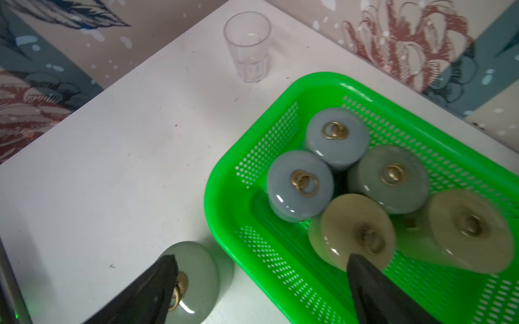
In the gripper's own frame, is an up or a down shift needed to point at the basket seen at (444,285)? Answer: down
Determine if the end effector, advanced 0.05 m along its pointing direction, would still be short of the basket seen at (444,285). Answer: yes
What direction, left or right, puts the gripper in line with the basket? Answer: right
